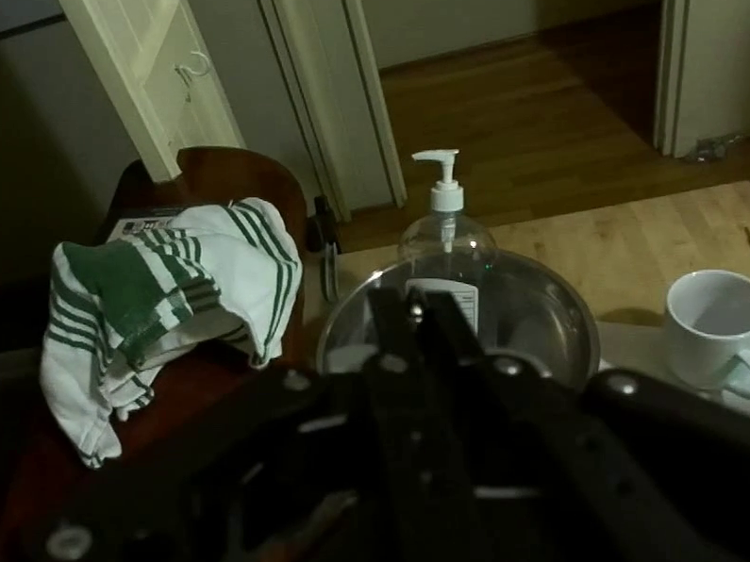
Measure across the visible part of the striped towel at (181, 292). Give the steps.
Physical span ≈ 29.0 cm
Edges: (40, 381), (286, 228)
Apparent span = √((286 − 40)² + (381 − 228)²) = 290 px
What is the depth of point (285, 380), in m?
0.12
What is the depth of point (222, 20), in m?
2.01
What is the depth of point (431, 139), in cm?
262.2
